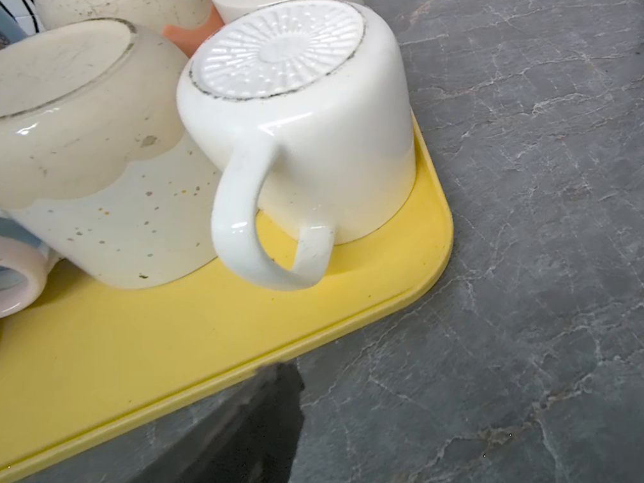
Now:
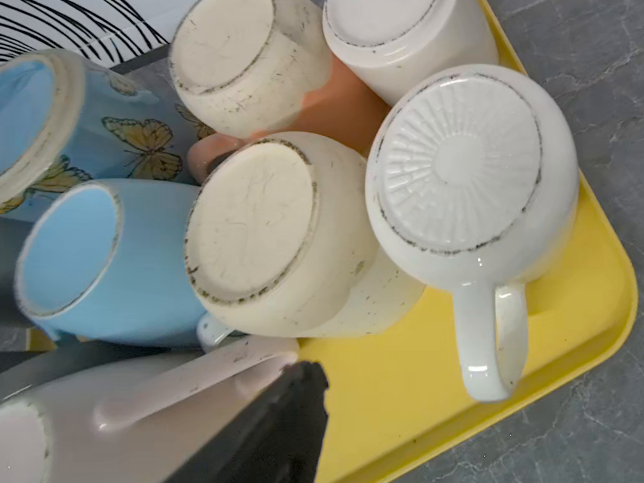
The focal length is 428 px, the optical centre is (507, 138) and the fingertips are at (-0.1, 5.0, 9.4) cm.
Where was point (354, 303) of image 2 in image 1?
[130, 187]
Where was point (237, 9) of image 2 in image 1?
out of view
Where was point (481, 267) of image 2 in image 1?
[269, 117]
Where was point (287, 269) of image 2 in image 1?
[58, 99]
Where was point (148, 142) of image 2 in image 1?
out of view
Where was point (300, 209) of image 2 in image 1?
[104, 64]
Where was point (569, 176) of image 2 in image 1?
[383, 64]
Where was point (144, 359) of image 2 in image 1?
out of view
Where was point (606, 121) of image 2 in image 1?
[462, 122]
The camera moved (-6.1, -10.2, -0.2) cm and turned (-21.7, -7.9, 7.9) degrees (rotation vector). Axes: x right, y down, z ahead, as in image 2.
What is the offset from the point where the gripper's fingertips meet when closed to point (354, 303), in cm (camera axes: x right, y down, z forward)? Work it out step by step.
In image 1: (130, 187)
Lens distortion: small
Corrected for the turn = (130, 187) rotated by (21.7, 7.9, -7.9) degrees = (220, 70)
Parallax in y = 70 - 303 = -233 px
Pixels from centre = 70 - 138 = -68 px
Depth = (focal length · move down - pixels from centre · move ahead) / parallax = (428 · (-10.2) - (-68) · (-0.2)) / (-233) = (-4365.6 - 13.6) / (-233) = -4379.2 / (-233) = 18.8 cm
Right of the camera ≈ -6.7 cm
Down from the camera ≈ 6.8 cm
Offset = (right, down, depth) - fingertips = (-6.7, 6.8, 18.8) - (-0.1, 5.0, 9.4) = (-6.6, 1.8, 9.4) cm
Is that point where the fingertips would close? no
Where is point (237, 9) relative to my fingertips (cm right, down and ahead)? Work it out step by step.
In image 1: out of view, so can't triangulate
Depth by eye ≈ 23.1 cm
Right of the camera ≈ -14.6 cm
Down from the camera ≈ -6.6 cm
Offset = (right, down, depth) - fingertips = (-14.6, -6.6, 23.1) - (-0.1, 5.0, 9.4) = (-14.5, -11.6, 13.7) cm
Is that point where the fingertips would close? no
